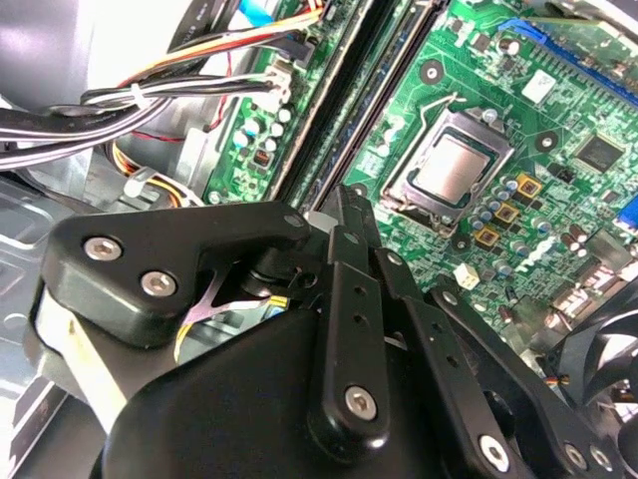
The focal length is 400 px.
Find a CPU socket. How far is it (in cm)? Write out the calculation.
Position in the image: (455, 157)
Endpoints: (410, 216), (481, 121)
Size in the image = sqrt((481 - 410)^2 + (216 - 121)^2) = 119 px
Actual size: about 6.5 cm
Depth = focal length * actual size / size in the image = 400 * 6.5 / 119 = 21.8 cm
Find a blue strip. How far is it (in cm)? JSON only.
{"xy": [516, 25], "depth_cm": 17.2}
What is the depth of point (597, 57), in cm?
15.7
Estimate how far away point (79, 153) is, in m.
0.183
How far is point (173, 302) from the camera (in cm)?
7.3
